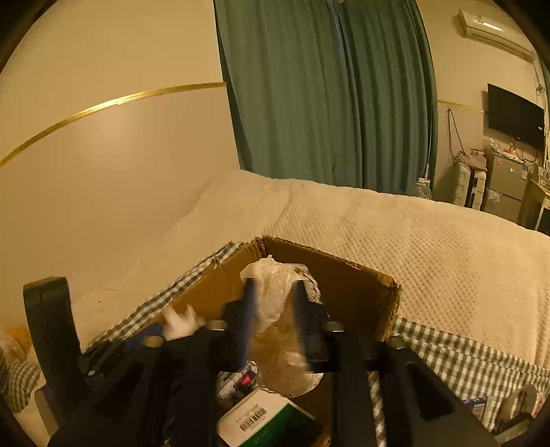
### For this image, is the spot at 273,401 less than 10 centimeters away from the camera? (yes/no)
No

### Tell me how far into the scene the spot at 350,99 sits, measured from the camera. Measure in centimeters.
177.2 centimeters

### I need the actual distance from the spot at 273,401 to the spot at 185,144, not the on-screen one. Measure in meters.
0.848 meters

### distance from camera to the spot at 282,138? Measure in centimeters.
120.9 centimeters

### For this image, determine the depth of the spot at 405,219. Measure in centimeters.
42.6 centimeters

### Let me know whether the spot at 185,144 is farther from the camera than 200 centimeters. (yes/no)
No

